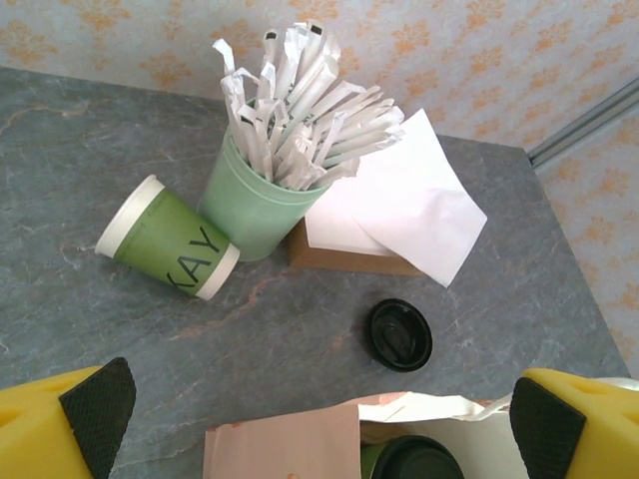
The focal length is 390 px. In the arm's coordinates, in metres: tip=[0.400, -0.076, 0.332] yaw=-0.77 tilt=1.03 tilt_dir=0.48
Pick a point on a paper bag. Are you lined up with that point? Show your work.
Paper bag: pixel (346, 423)
Spot straight below the gripper: (156, 434)
Error right in the image ≈ 0.045 m
Error up in the image ≈ -0.004 m
Image right, in the arm's axes = (cos(yaw), sin(yaw)) = (cos(-0.77), sin(-0.77)) = (0.718, -0.696)
Image up, in the arm's axes = (-sin(yaw), cos(yaw)) = (0.696, 0.718)
Move = error right × image right + error up × image up = 0.045 × (0.718, -0.696) + (-0.004) × (0.696, 0.718) = (0.030, -0.034) m
Target = tip + move = (0.400, -0.076) + (0.030, -0.034) = (0.430, -0.110) m
Length of the move = √(0.030² + (-0.034)²) = 0.045 m
Lined up (within 0.02 m)? 0.045 ≥ 0.02, so no
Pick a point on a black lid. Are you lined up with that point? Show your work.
Black lid: pixel (397, 331)
Spot straight below the gripper: (156, 434)
Error right in the image ≈ 0.266 m
Error up in the image ≈ 0.121 m
Image right, in the arm's axes = (cos(yaw), sin(yaw)) = (cos(-0.77), sin(-0.77)) = (0.718, -0.696)
Image up, in the arm's axes = (-sin(yaw), cos(yaw)) = (0.696, 0.718)
Move = error right × image right + error up × image up = 0.266 × (0.718, -0.696) + 0.121 × (0.696, 0.718) = (0.275, -0.098) m
Target = tip + move = (0.400, -0.076) + (0.275, -0.098) = (0.675, -0.174) m
Length of the move = √(0.275² + (-0.098)²) = 0.292 m
Lined up (within 0.02 m)? 0.292 ≥ 0.02, so no
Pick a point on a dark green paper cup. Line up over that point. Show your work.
Dark green paper cup: pixel (156, 235)
Spot straight below the gripper: (156, 434)
Error right in the image ≈ -0.037 m
Error up in the image ≈ 0.155 m
Image right, in the arm's axes = (cos(yaw), sin(yaw)) = (cos(-0.77), sin(-0.77)) = (0.718, -0.696)
Image up, in the arm's axes = (-sin(yaw), cos(yaw)) = (0.696, 0.718)
Move = error right × image right + error up × image up = -0.037 × (0.718, -0.696) + 0.155 × (0.696, 0.718) = (0.081, 0.137) m
Target = tip + move = (0.400, -0.076) + (0.081, 0.137) = (0.481, 0.061) m
Length of the move = √(0.081² + 0.137²) = 0.159 m
Already lined up (within 0.02 m)? 0.159 ≥ 0.02, so no
